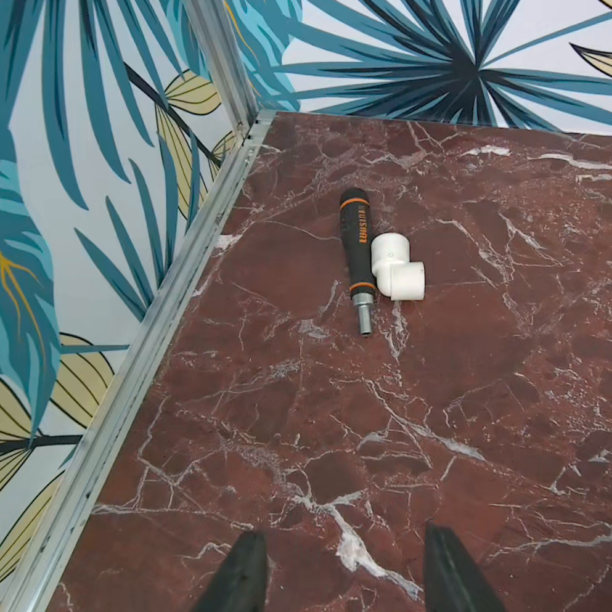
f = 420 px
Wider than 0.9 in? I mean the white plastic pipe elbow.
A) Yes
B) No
A
